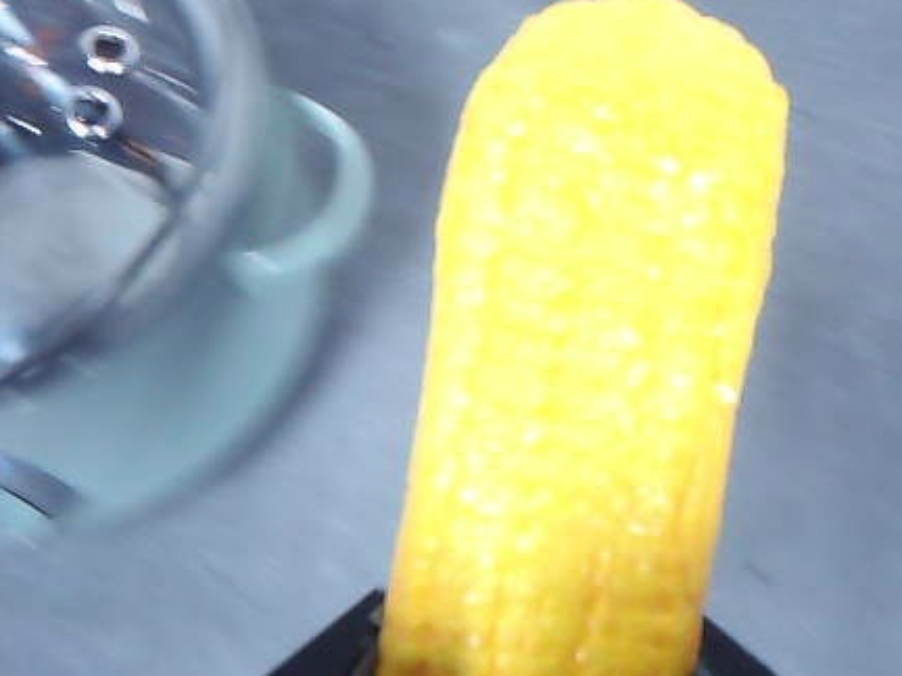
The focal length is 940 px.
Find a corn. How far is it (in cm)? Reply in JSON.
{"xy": [579, 437], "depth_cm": 9.5}
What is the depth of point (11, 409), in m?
0.288
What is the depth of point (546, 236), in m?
0.096
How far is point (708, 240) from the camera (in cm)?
9.8
